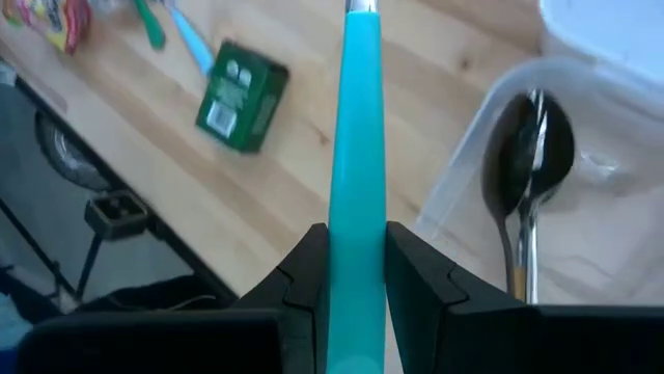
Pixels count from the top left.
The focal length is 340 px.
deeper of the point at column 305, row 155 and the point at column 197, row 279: the point at column 197, row 279
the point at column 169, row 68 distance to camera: 34.8cm
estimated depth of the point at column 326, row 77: 27.5cm
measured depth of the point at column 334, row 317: 9.5cm
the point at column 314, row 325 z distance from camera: 6.4cm
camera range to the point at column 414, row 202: 25.5cm
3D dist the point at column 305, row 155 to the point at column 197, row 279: 19.1cm
